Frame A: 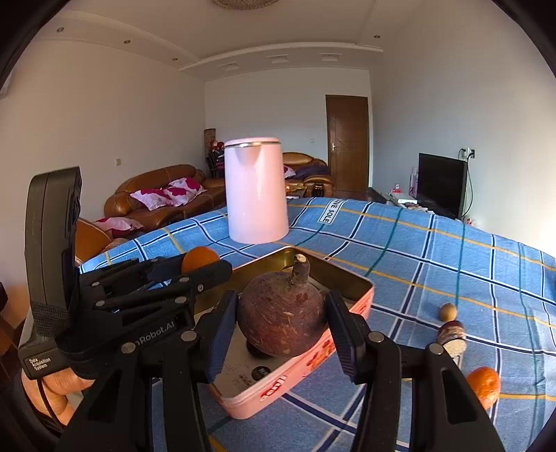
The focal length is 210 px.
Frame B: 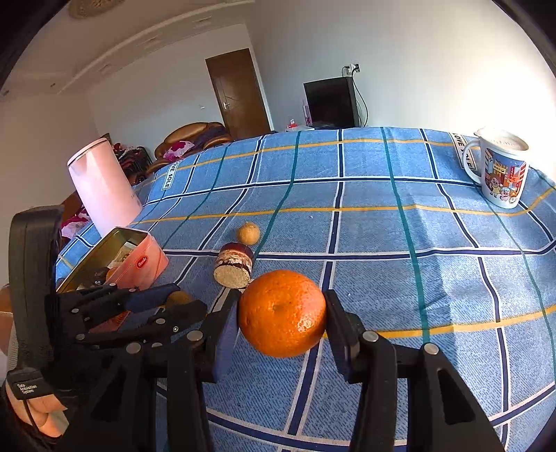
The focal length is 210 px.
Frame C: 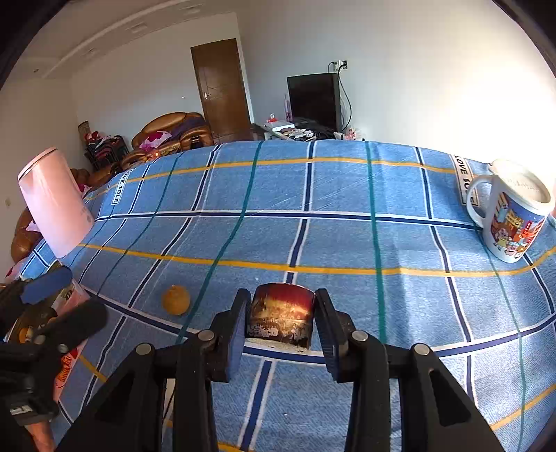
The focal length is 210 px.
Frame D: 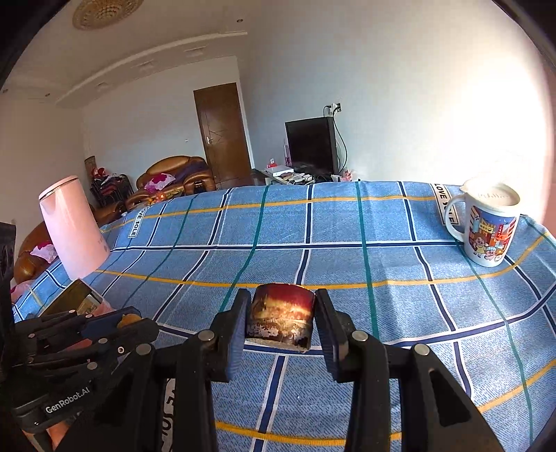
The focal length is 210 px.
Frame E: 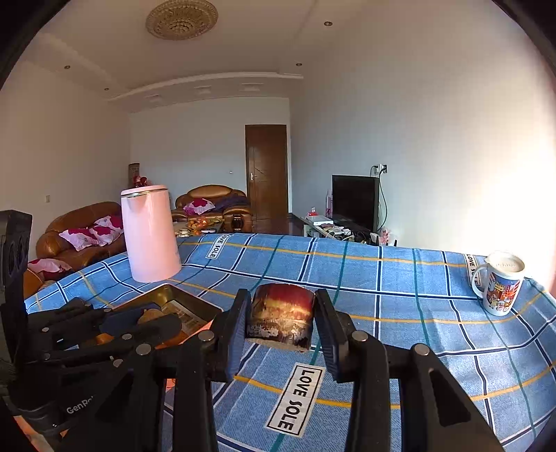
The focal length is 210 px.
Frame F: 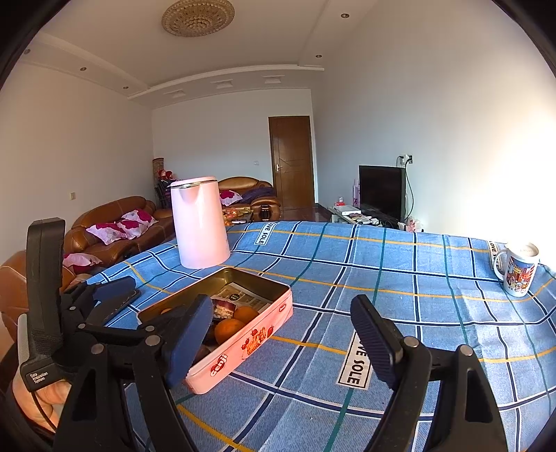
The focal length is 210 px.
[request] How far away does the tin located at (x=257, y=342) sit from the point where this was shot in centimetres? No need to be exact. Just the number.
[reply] 25
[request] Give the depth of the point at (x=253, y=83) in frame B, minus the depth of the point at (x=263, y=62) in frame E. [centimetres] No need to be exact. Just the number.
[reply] 92
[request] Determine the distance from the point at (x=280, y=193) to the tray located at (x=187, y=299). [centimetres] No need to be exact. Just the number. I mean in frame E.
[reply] 437
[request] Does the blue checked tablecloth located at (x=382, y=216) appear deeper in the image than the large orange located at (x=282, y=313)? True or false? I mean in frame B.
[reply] true
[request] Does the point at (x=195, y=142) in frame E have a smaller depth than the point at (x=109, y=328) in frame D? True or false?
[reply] false
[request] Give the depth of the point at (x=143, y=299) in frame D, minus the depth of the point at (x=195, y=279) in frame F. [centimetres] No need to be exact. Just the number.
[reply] -20
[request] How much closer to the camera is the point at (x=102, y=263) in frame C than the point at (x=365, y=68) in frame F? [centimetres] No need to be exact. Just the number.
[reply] 144
